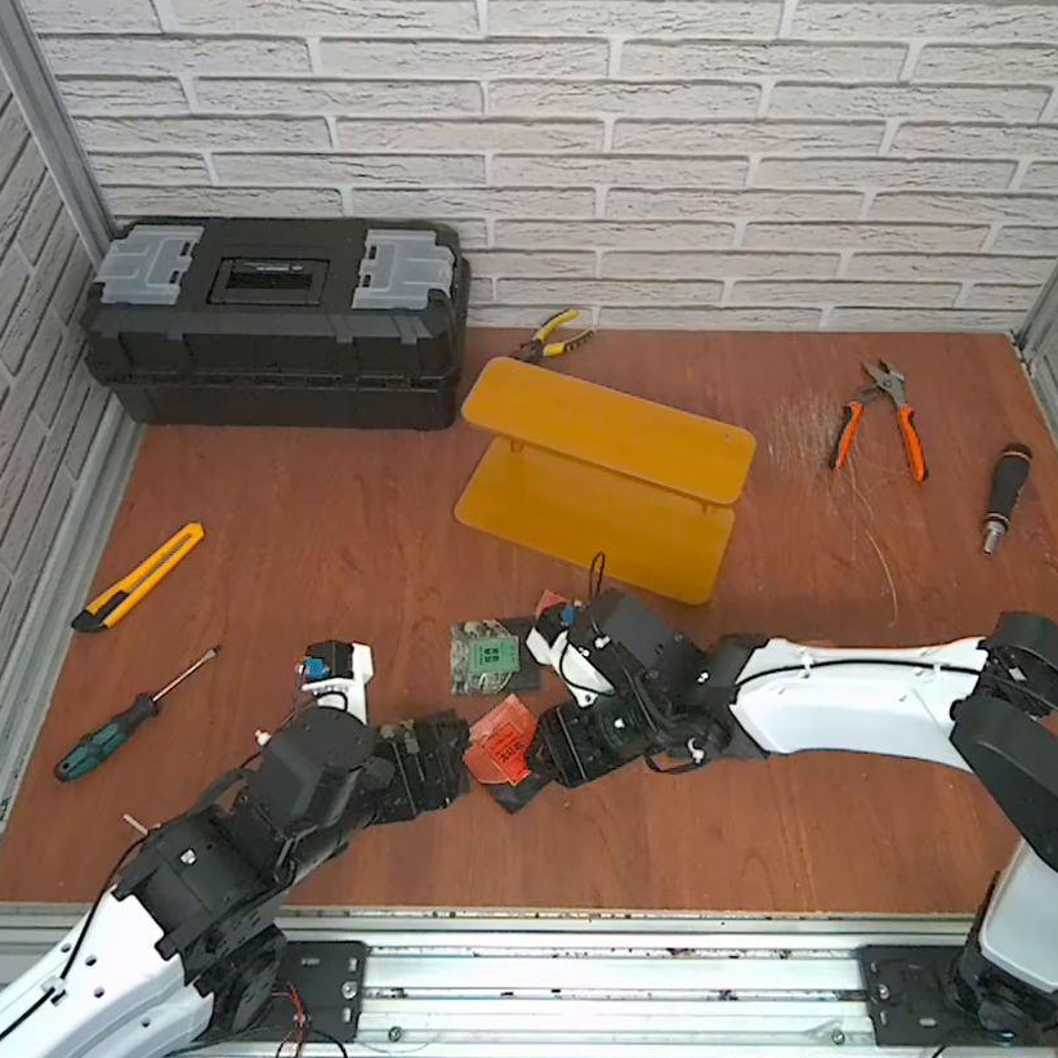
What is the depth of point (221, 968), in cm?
63.6
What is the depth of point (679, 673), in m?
0.713
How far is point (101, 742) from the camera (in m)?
0.862
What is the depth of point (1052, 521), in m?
1.054
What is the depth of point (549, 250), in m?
1.175
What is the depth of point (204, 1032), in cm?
64.5
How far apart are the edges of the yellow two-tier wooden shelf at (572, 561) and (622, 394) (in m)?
0.193
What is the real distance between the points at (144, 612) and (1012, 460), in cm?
98.0
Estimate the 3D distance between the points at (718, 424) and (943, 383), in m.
0.415
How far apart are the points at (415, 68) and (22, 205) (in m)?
0.442
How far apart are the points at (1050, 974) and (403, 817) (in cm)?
45.9
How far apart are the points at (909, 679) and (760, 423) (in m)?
0.617
